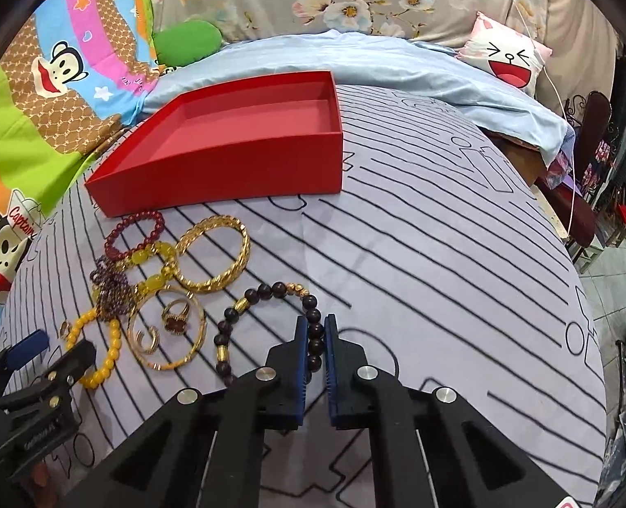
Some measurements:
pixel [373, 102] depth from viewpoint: 32.2 cm
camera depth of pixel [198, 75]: 48.0 cm
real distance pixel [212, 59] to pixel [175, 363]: 103.8 cm
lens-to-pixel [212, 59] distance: 69.7 cm
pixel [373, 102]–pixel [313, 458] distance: 40.5 cm
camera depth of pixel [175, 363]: 11.5 cm
